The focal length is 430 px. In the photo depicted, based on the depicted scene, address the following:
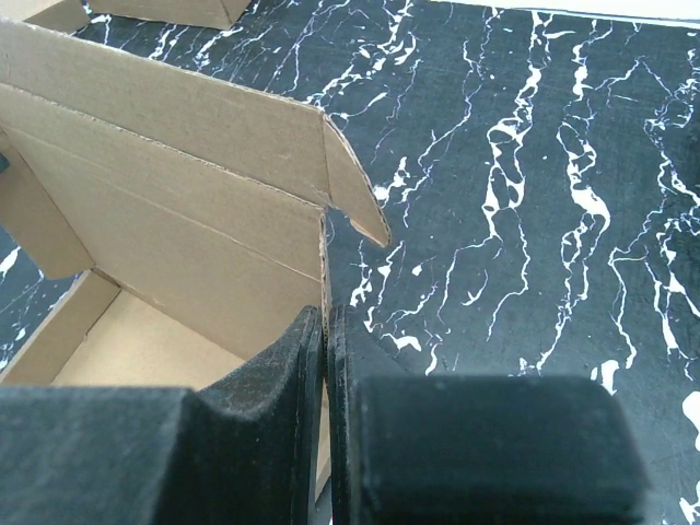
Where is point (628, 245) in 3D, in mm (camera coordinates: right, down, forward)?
(172, -13, 264)

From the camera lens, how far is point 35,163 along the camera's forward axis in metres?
0.211

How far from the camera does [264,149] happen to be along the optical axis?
0.431 feet

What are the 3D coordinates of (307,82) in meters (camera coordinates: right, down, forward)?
(-0.037, -0.157, 0.367)

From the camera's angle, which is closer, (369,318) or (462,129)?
(369,318)

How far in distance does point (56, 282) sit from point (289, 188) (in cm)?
27.8

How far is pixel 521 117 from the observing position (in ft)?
1.038

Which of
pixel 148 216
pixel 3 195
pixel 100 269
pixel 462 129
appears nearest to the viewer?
pixel 148 216

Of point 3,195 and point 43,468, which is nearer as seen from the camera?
point 43,468

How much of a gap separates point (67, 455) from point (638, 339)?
0.280 m

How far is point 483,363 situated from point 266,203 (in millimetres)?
166

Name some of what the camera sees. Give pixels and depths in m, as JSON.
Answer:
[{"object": "box", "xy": [164, 219], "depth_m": 0.188}]

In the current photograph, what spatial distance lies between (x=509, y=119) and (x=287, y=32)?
0.224m

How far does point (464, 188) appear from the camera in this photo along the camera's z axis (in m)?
0.299

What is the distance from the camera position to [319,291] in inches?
6.57

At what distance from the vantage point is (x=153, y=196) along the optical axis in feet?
0.589

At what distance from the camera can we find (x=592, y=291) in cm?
25.6

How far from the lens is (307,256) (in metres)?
0.156
